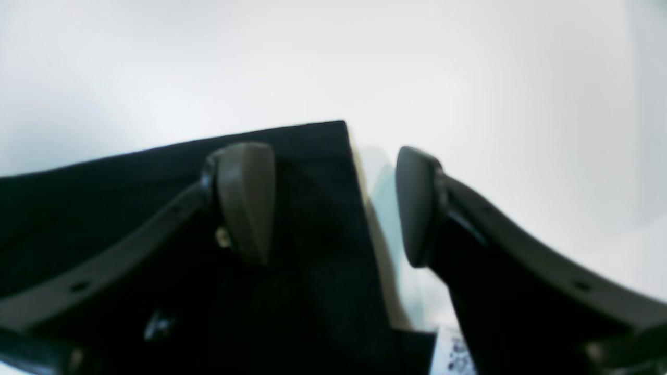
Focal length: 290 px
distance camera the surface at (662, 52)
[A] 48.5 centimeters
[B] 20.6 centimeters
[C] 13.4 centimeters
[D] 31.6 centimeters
C
